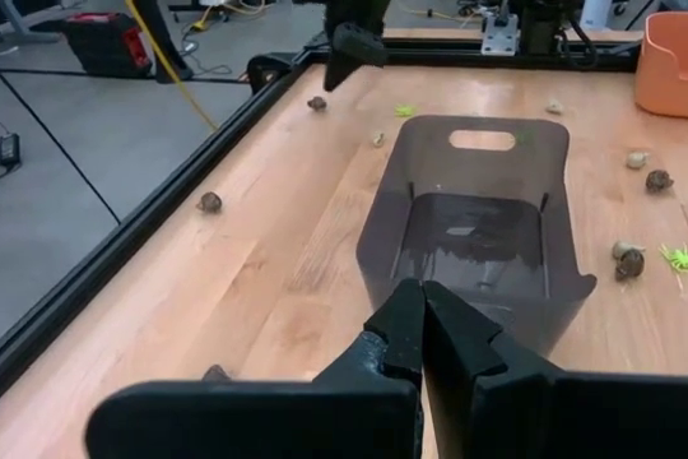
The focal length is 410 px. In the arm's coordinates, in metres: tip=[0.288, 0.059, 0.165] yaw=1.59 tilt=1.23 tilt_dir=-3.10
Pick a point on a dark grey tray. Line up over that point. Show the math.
Dark grey tray: at (468, 228)
Spot straight below the gripper: below the image
Offset right in the image ≈ 0.063 m
Offset up in the image ≈ 0.223 m
Image right, in the arm's axes = (cos(yaw), sin(yaw)) = (cos(1.59), sin(1.59)) = (-0.019, 1.000)
Image up, in the arm's axes = (-sin(yaw), cos(yaw)) = (-1.000, -0.019)
Move = offset right · image right + offset up · image up = 0.063 · (-0.019, 1.000) + 0.223 · (-1.000, -0.019) = (-0.224, 0.059) m
Goal = tip + move = (0.288, 0.059) + (-0.224, 0.059) = (0.064, 0.118) m
Distance to move = √((-0.224)² + 0.059²) = 0.232 m
Lined up already (within 0.02 m)? 0.232 ≥ 0.02, so no
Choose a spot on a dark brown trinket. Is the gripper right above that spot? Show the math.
Dark brown trinket: at (658, 182)
Spot straight below the gripper: below the image
Offset right in the image ≈ 0.250 m
Offset up in the image ≈ 0.259 m
Image right, in the arm's axes = (cos(yaw), sin(yaw)) = (cos(1.59), sin(1.59)) = (-0.019, 1.000)
Image up, in the arm's axes = (-sin(yaw), cos(yaw)) = (-1.000, -0.019)
Move = offset right · image right + offset up · image up = 0.250 · (-0.019, 1.000) + 0.259 · (-1.000, -0.019) = (-0.264, 0.245) m
Goal = tip + move = (0.288, 0.059) + (-0.264, 0.245) = (0.024, 0.304) m
Distance to move = √((-0.264)² + 0.245²) = 0.360 m
Lined up (within 0.02 m)? 0.360 ≥ 0.02, so no
